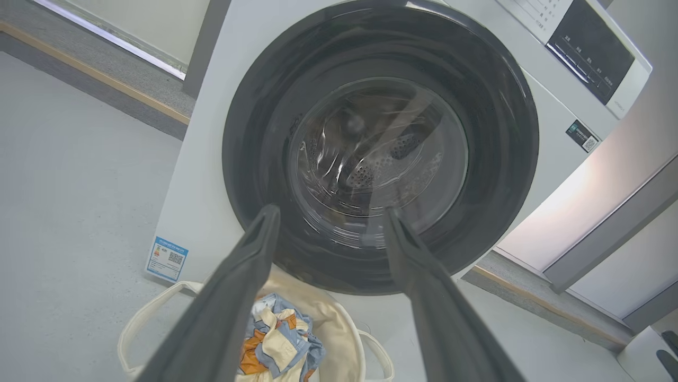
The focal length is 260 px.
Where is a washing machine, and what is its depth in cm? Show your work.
Position in the image: (429, 107)
Edges: (208, 67), (536, 206)
Size in the image = sqrt((536 - 208)**2 + (206 - 67)**2) = 356 px
True size ~ 58.2 cm
Depth = focal length * true size / size in the image = 260 * 58.2 / 356 = 42.5 cm
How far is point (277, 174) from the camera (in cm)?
44.2
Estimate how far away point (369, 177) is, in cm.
49.5
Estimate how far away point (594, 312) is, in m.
1.638
